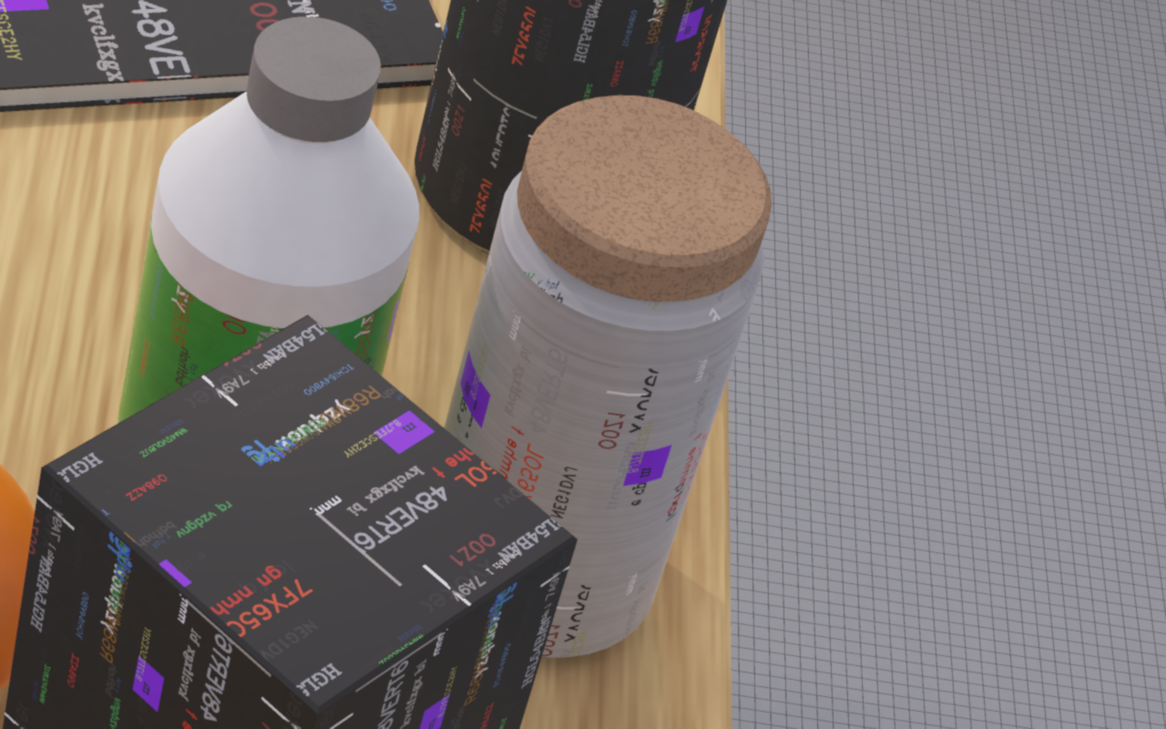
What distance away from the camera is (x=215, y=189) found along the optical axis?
84.3cm

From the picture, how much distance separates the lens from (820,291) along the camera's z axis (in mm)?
2449

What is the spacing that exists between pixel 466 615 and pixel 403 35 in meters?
0.432

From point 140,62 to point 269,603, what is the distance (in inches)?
16.17

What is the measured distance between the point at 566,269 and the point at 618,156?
3.2cm

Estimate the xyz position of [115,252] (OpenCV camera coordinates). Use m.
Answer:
(-0.129, -0.031, 0.983)

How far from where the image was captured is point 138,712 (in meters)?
0.671

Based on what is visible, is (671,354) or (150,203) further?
(150,203)

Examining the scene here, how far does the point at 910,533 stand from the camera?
2300mm

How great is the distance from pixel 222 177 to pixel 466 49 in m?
0.150

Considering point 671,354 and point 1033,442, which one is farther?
point 1033,442

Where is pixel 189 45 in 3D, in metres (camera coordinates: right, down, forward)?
(-0.114, -0.093, 1.037)

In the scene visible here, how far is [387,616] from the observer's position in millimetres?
648

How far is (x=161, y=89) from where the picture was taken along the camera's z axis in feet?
3.378

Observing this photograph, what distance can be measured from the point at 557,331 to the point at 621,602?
0.097m

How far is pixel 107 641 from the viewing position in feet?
2.191

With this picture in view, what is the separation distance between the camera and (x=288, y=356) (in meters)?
0.690

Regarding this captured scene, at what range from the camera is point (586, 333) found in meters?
0.825

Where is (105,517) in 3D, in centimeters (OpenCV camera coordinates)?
(-8.7, 2.8, 65.1)

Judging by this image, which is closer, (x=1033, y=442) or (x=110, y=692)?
(x=110, y=692)

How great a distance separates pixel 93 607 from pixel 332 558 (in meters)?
0.048

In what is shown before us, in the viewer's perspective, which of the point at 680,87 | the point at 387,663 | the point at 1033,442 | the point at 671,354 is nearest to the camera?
the point at 387,663

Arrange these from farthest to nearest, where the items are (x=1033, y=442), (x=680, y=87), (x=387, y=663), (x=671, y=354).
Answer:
(x=1033, y=442)
(x=680, y=87)
(x=671, y=354)
(x=387, y=663)
